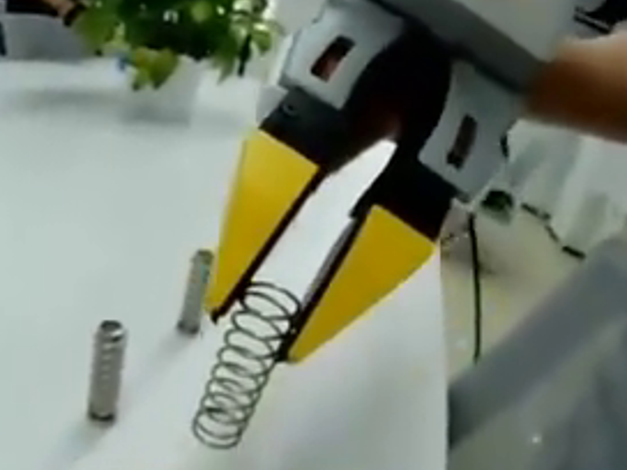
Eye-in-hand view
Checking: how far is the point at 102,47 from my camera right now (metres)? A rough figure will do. I'd say 0.78 metres.
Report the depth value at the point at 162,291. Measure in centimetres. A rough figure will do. The camera is 34 centimetres from the point at 162,291.
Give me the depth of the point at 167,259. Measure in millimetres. I'd say 384 millimetres.
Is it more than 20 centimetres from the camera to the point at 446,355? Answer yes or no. Yes
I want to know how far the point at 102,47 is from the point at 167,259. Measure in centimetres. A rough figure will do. roughly 59 centimetres
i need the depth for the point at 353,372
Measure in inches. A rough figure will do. Looks like 13 inches.
